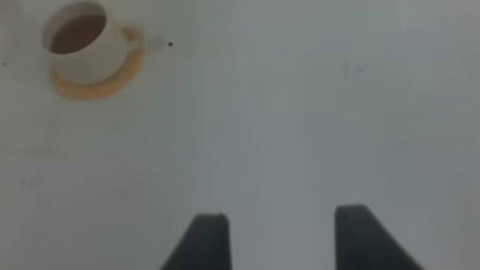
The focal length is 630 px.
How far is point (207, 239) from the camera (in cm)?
10.4
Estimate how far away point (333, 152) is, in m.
0.41
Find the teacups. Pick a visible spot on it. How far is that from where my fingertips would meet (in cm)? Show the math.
Where the fingertips would meet: pixel (274, 241), depth ≈ 12.0 cm
Teacups: pixel (81, 41), depth ≈ 49.7 cm
Ahead = object depth - fingertip depth = 49.7 - 12.0 = 37.7 cm
Right of the fingertips ≈ -13.7 cm
Down from the fingertips ≈ -6.1 cm
Distance = √(ahead² + right² + down²) = √(37.7² + (-13.7)² + (-6.1)²) = 40.6 cm
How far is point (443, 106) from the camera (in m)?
0.42
